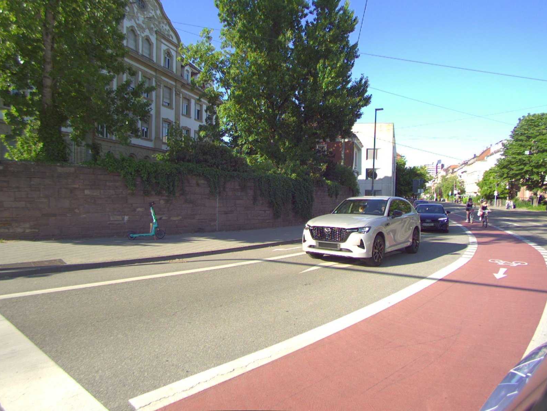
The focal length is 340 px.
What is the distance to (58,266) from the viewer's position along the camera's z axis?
7030mm

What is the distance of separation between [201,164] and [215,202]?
1.64 meters

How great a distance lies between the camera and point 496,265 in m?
8.39

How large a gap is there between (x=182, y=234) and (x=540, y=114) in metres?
66.4

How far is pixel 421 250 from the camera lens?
10882mm

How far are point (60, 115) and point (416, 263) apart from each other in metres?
11.6

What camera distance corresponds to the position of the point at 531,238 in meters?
14.5

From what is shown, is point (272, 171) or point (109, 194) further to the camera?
point (272, 171)

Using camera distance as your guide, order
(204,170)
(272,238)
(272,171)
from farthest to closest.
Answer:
(272,171) → (204,170) → (272,238)

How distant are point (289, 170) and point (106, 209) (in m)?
9.38

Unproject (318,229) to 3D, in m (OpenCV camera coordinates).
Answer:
(1.11, 0.58, 8.58)

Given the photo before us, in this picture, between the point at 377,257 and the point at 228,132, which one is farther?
the point at 228,132

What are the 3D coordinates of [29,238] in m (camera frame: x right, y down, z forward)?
(-7.57, 0.97, 10.01)

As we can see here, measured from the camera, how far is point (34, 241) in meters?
9.56

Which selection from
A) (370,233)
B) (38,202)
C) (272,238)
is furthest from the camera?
(272,238)

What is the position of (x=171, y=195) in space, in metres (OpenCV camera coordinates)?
(-3.86, -0.38, 12.58)

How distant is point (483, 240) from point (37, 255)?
14764mm

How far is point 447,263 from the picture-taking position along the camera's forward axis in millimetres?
8589

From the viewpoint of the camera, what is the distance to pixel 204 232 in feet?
43.2

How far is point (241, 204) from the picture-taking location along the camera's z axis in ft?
49.1

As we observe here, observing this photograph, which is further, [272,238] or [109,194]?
[272,238]

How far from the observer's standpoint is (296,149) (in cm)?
2327

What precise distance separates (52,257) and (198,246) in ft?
12.6
